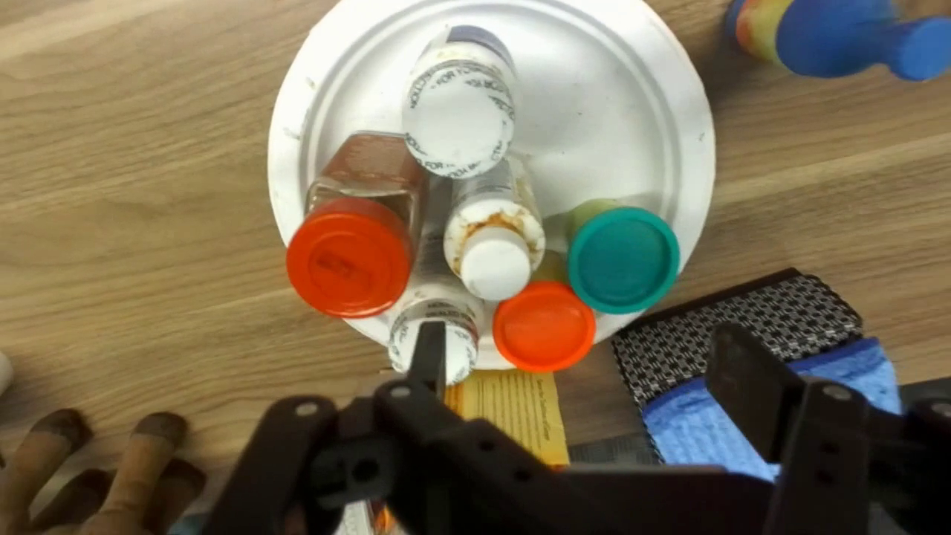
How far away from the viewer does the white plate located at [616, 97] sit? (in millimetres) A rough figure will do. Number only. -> 262
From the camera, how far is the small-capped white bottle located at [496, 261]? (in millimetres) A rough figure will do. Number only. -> 204
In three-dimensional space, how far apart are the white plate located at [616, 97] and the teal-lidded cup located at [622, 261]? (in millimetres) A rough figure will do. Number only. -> 79
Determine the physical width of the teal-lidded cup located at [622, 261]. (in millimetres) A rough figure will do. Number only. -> 50
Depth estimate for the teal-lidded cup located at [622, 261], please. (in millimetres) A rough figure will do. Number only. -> 252
